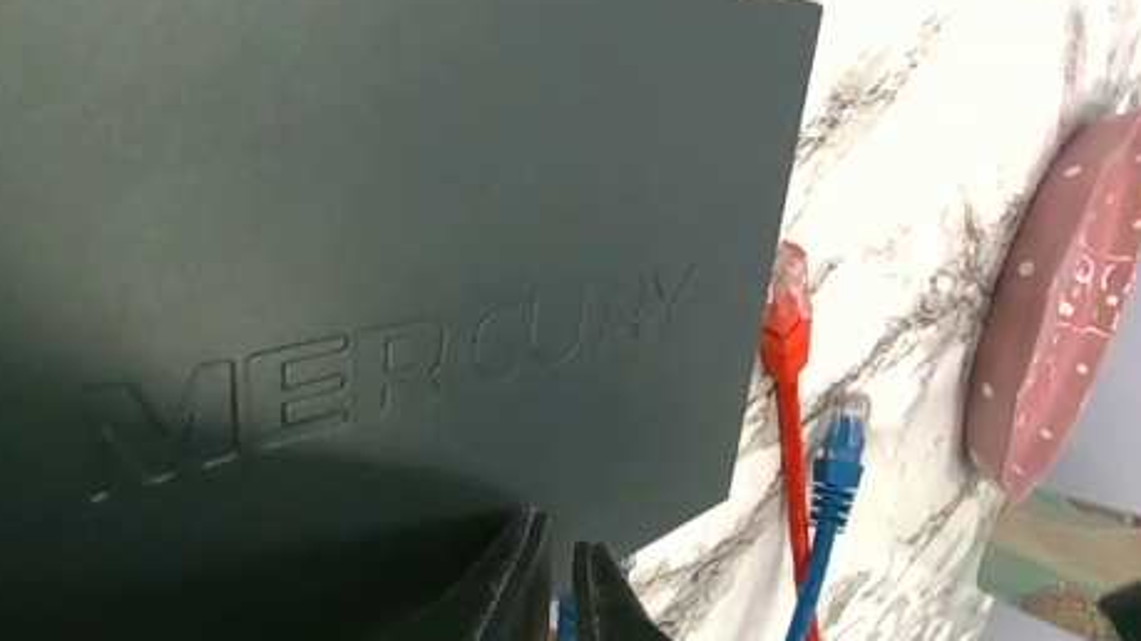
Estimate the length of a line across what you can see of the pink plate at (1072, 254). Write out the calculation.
Physical size ~ 16.7 cm
Edge pixels: (992, 477), (1127, 116)
Size in the image = sqrt((1127 - 992)**2 + (477 - 116)**2) = 385 px
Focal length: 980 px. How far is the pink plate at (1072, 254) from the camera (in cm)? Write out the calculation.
Distance from the camera = focal length * physical size / size in the image = 980 * 16.7 / 385 = 42.5 cm
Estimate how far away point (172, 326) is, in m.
0.094
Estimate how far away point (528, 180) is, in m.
0.127
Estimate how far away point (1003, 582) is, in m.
0.591
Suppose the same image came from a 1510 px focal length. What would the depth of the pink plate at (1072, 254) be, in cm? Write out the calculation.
Distance from the camera = focal length * physical size / size in the image = 1510 * 16.7 / 385 = 65.5 cm
